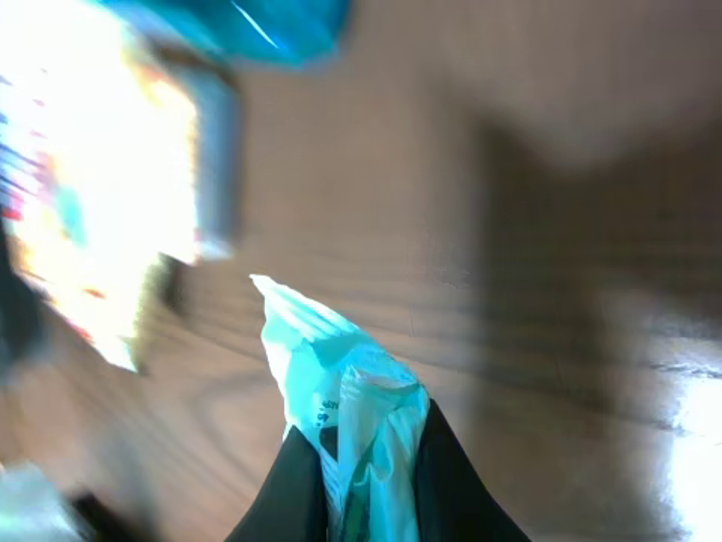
* **sensor-to-pixel (232, 154) distance:** 8.0 inches
* **pixel (14, 484) distance to camera:** 32.3 inches
* **closer: pixel (69, 484) or pixel (653, 65):** pixel (653, 65)
* **depth to pixel (539, 200):** 4.8 inches
* **camera depth of pixel (653, 347):** 4.3 inches
* **pixel (279, 234) depth value:** 7.9 inches
* **true distance pixel (232, 154) to pixel (14, 484):** 36.0 inches
